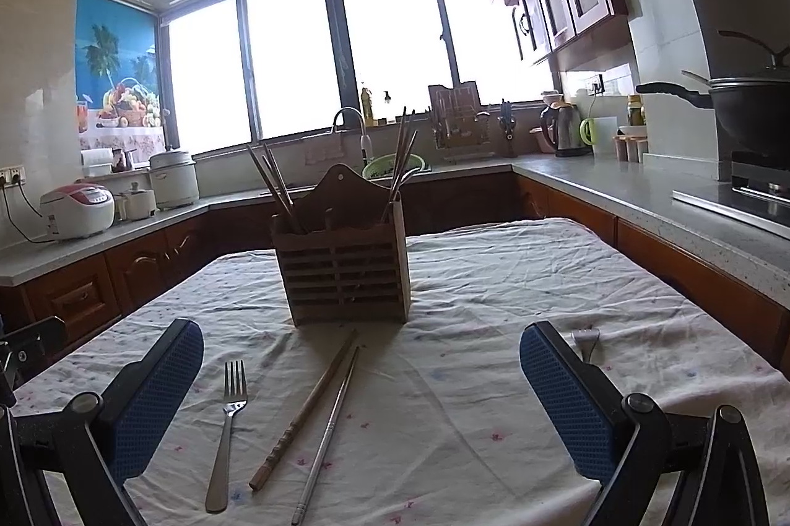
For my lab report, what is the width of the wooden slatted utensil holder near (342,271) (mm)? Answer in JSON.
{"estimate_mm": 151}

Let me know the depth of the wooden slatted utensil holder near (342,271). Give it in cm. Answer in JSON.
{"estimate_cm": 42.9}

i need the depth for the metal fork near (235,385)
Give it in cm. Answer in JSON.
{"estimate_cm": 32.5}

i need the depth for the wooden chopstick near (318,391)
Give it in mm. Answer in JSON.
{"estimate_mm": 304}

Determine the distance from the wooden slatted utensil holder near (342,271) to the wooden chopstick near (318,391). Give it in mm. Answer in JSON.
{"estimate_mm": 154}

